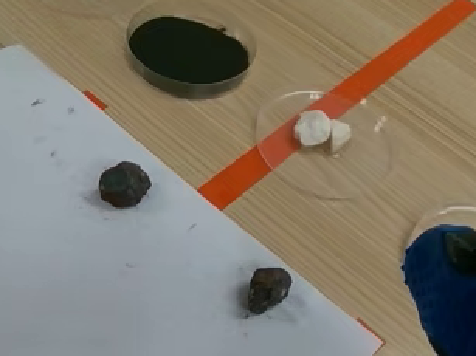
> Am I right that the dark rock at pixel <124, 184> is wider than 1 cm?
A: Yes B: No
A
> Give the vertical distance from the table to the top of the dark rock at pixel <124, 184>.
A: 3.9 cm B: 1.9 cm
B
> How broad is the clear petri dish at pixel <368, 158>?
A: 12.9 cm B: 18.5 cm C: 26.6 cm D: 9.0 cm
D
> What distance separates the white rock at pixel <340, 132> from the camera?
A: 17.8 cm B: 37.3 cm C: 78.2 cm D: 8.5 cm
B
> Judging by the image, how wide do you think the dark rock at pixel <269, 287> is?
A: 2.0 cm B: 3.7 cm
A
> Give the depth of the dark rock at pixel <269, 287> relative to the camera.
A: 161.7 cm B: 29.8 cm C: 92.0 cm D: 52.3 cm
B
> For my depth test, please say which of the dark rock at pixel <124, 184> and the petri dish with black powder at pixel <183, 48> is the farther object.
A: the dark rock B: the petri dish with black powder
B
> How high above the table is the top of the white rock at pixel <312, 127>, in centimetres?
1.6 cm
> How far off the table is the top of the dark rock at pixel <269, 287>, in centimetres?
2.0 cm
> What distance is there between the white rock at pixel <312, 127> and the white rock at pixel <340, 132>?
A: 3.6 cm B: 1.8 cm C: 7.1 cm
B
